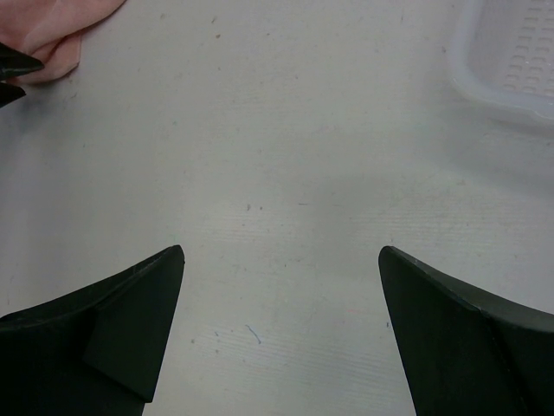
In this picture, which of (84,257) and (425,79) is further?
(84,257)

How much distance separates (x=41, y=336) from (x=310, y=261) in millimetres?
291

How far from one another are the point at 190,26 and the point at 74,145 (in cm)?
24.1

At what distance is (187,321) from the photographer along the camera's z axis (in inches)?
14.99

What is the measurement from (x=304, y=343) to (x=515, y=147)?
0.263 meters

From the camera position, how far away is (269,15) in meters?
0.412

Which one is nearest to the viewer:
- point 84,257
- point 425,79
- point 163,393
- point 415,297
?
point 415,297

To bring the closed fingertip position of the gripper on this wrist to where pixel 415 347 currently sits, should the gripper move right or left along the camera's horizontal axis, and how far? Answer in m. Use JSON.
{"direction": "right", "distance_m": 0.044}

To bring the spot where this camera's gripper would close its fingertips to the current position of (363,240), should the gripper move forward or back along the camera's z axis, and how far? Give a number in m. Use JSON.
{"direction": "forward", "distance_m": 0.179}

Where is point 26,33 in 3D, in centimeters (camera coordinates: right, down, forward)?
(-42.2, -29.5, 55.3)

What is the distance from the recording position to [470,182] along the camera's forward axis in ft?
0.998

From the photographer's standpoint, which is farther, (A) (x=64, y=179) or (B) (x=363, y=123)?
(A) (x=64, y=179)

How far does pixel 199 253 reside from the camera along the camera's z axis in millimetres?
390

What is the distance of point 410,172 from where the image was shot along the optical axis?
1.063ft

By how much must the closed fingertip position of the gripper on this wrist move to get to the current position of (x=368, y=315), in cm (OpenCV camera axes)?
(8.0, 7.7, 16.7)

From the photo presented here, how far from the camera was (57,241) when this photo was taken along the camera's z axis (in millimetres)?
474

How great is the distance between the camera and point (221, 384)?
0.355 meters

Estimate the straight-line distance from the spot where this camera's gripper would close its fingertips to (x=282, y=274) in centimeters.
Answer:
20.7

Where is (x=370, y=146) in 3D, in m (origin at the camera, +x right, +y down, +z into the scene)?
(0.086, -0.068, 0.342)

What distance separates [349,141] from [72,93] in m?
0.439

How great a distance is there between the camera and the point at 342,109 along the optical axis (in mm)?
359

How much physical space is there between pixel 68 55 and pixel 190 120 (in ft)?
0.897

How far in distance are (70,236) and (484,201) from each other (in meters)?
0.503

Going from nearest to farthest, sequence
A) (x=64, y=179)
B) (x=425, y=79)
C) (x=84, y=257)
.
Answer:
(x=425, y=79) → (x=84, y=257) → (x=64, y=179)

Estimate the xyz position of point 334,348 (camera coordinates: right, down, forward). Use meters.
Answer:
(0.048, 0.128, 0.322)

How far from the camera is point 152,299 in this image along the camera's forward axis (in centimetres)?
11.4
